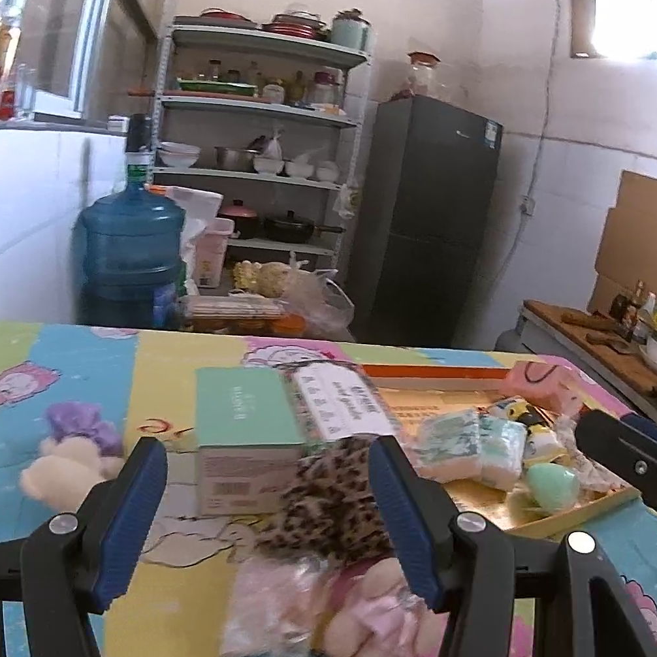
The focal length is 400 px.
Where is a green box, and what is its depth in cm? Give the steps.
Position in the image: (247, 430)
Endpoints: (197, 442), (302, 437)
Size in the image = sqrt((302 - 197)**2 + (442 - 437)**2) = 105 px
True size ~ 6.3 cm
Distance from the camera = focal length * true size / size in the image = 400 * 6.3 / 105 = 24.0 cm
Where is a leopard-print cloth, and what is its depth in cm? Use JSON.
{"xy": [330, 515], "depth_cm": 20.9}
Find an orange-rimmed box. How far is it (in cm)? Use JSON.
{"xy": [417, 391], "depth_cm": 42.5}
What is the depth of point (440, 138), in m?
1.631
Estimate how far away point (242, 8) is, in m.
1.684
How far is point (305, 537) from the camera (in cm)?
20.8
